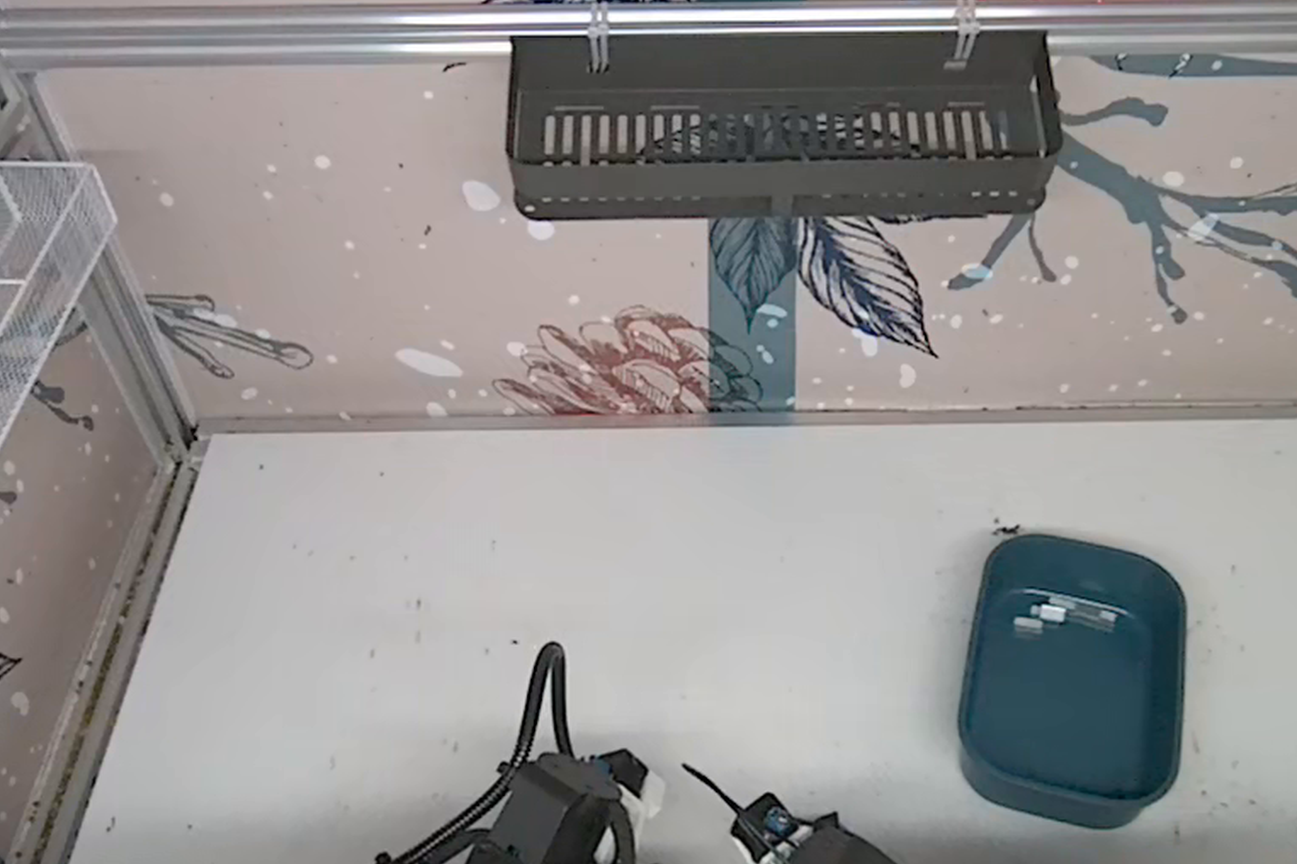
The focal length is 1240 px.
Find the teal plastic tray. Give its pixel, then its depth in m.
(1073, 660), 1.048 m
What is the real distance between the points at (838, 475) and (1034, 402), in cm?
23.9
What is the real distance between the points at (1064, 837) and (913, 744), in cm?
13.5
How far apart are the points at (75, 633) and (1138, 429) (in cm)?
104.8
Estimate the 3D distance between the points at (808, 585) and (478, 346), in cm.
40.9
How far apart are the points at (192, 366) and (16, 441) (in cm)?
44.0
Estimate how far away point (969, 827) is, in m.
0.96
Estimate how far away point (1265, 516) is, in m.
1.16
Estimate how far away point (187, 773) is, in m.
1.00
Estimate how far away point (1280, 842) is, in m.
0.95
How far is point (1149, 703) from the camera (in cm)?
101.3
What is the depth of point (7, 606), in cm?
100.8
